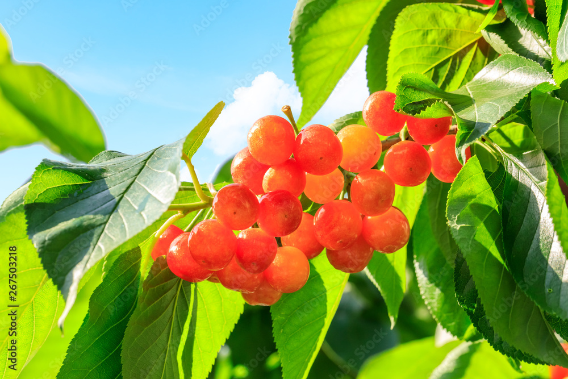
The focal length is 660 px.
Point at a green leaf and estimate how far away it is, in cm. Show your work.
Location: (96, 209)
Opposite edges: (38, 250), (183, 141)
Size in pixels = √((183 - 38)² + (250 - 141)²) = 181 px
True size ≈ 6.5 cm
Distance from the camera = focal length · true size / size in pixels = 660 · 6.5 / 181 = 23.7 cm
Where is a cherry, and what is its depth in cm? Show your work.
Location: (212, 244)
Opposite edges: (200, 222), (224, 266)
Size in pixels = √((224 - 200)² + (266 - 222)²) = 50 px
True size ≈ 2.0 cm
Distance from the camera = focal length · true size / size in pixels = 660 · 2.0 / 50 = 26.4 cm
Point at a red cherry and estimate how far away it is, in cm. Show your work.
Location: (185, 261)
Opposite edges: (172, 241), (199, 281)
Size in pixels = √((199 - 172)² + (281 - 241)²) = 48 px
True size ≈ 2.0 cm
Distance from the camera = focal length · true size / size in pixels = 660 · 2.0 / 48 = 27.5 cm
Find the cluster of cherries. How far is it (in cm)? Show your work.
Location: (322, 184)
Opposite edges: (172, 270), (450, 125)
Size in pixels = √((450 - 172)² + (270 - 125)²) = 314 px
True size ≈ 13.1 cm
Distance from the camera = focal length · true size / size in pixels = 660 · 13.1 / 314 = 27.5 cm
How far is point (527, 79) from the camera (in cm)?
27.0
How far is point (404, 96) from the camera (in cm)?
26.9
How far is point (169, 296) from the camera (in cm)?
30.8
